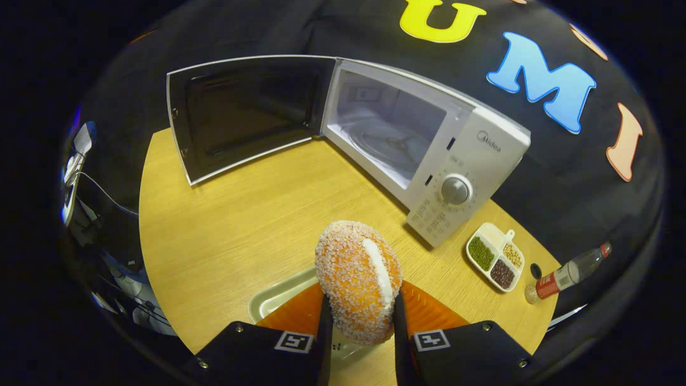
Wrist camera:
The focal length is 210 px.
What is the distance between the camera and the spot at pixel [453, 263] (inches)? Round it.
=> 12 inches or so.
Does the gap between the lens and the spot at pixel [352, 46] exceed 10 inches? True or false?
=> True
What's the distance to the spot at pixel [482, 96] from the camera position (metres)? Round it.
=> The depth is 0.43 metres.
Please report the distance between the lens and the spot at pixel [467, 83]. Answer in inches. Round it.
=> 18 inches or so.
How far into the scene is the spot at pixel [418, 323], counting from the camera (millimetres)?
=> Roughly 75 millimetres.
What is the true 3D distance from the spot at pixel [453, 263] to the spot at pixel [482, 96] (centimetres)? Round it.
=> Roughly 54 centimetres.
